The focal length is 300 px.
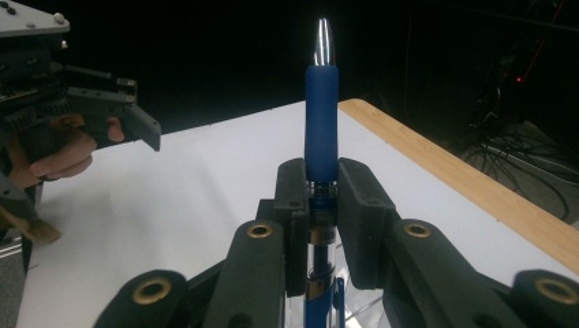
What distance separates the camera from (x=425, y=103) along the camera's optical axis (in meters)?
1.63

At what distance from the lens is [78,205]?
14.94 inches

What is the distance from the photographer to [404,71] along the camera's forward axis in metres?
1.47

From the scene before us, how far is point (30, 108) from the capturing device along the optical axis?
0.22 meters

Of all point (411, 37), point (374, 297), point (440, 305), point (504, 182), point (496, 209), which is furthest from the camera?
point (504, 182)

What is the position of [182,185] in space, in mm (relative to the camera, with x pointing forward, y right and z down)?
(414, -149, 30)

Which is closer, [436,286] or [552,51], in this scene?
[436,286]

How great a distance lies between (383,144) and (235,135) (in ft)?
0.83

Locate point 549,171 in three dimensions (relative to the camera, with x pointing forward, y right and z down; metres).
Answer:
(1.608, 1.421, 0.043)

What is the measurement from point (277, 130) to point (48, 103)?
13.58 inches

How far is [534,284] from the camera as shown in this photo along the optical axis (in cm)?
5.2

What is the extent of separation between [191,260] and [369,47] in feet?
4.02

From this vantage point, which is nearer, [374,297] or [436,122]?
[374,297]

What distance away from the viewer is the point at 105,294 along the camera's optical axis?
287 millimetres

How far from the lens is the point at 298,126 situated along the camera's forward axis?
21.34 inches

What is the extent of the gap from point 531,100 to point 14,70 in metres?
2.23

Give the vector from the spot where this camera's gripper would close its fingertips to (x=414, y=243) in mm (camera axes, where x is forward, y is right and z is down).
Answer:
(-51, 17, 10)

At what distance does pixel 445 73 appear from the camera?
1.50 metres

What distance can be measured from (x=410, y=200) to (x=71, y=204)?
44.3 cm

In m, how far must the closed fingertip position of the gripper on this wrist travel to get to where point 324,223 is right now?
0.03

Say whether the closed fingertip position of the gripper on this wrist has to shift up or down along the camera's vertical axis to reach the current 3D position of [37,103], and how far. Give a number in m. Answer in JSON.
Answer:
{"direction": "up", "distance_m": 0.052}

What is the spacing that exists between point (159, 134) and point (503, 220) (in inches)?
16.86

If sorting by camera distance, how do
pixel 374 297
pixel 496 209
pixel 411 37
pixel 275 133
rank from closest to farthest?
pixel 374 297, pixel 496 209, pixel 275 133, pixel 411 37

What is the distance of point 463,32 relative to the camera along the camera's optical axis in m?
1.37

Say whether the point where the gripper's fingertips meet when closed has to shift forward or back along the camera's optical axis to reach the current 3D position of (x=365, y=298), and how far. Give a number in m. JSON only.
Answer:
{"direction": "forward", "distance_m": 0.174}

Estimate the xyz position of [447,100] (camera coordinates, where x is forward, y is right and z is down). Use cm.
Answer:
(155.0, 82.8, -33.2)

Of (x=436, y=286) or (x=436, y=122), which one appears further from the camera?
(x=436, y=122)
